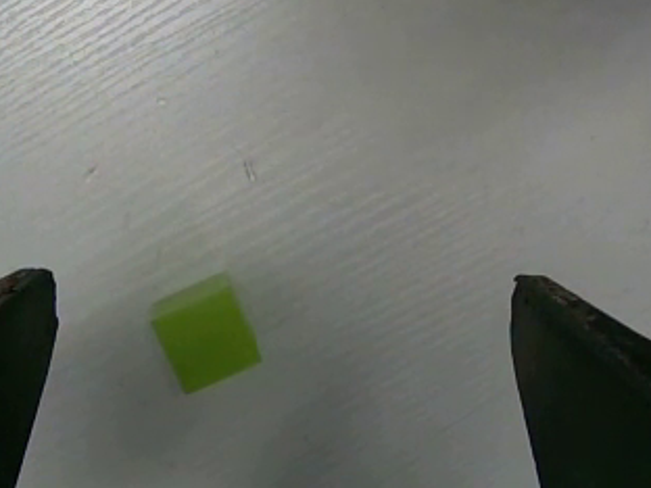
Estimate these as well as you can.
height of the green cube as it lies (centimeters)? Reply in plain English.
I'd say 2.1 cm.

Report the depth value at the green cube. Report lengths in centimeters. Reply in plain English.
Close to 24.3 cm.

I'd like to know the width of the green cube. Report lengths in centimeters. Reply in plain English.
Roughly 2.6 cm.

